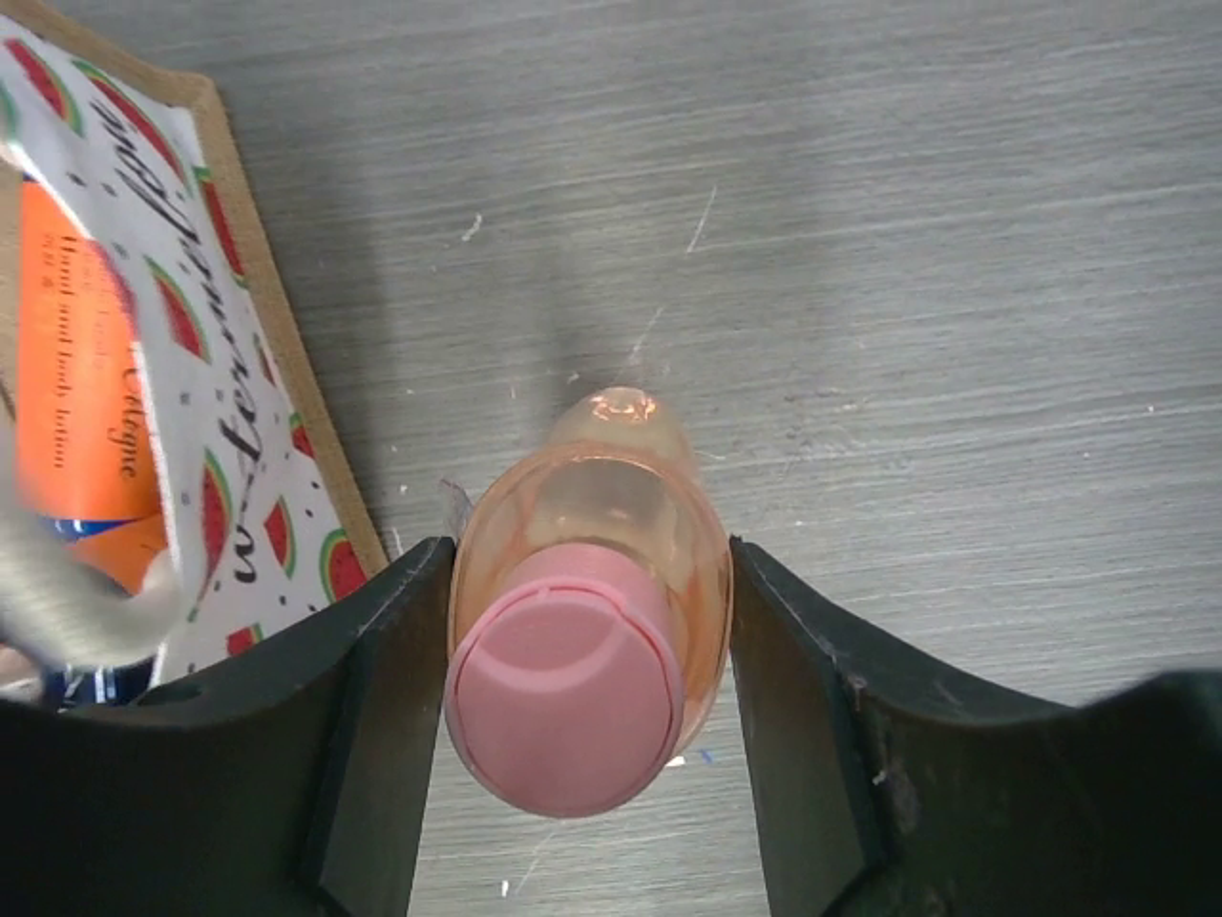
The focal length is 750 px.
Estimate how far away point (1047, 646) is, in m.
0.328
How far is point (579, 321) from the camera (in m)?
0.308
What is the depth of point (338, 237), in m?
0.303
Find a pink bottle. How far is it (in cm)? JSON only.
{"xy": [592, 591], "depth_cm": 10.6}
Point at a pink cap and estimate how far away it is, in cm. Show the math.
Pixel: (566, 679)
Edges: (496, 794), (652, 582)
Size in the image = √((652 - 496)² + (794 - 582)²) = 263 px
Real size ≈ 3.8 cm
Distance = focal length · real size / size in the image = 750 · 3.8 / 263 = 10.8 cm
